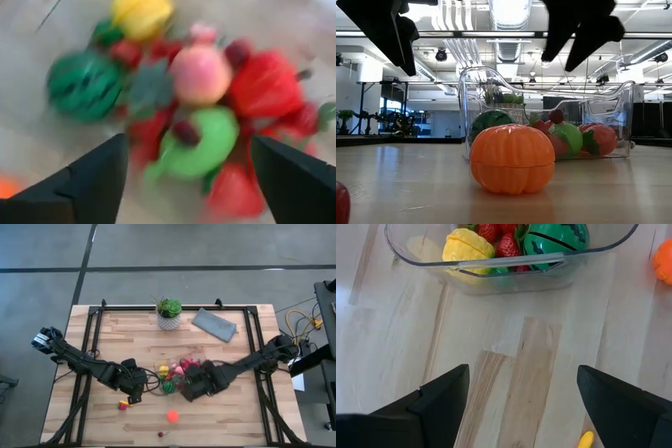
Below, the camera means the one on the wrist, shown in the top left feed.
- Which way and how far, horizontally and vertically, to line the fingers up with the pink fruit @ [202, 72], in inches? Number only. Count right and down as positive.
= 0.5, -0.2
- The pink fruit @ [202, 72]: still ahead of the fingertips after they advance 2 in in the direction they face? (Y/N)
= Y
